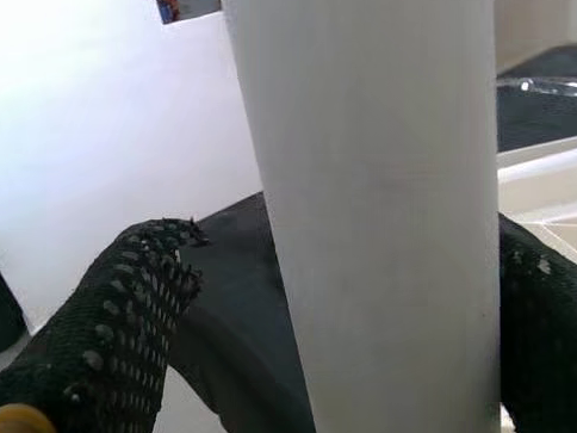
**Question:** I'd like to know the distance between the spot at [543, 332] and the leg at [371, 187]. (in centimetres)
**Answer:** around 3.2 cm

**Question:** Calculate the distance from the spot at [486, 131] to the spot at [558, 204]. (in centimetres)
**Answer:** around 36.9 cm

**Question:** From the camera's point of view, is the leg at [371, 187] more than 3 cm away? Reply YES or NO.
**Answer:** YES

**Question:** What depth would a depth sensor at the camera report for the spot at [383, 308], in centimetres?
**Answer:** around 6.7 cm

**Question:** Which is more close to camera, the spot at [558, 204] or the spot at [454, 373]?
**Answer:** the spot at [454, 373]

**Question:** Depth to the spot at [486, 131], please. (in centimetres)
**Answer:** around 6.3 cm

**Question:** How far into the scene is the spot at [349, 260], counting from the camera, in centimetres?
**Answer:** around 6.5 cm

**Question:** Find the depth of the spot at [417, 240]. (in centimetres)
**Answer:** around 6.3 cm

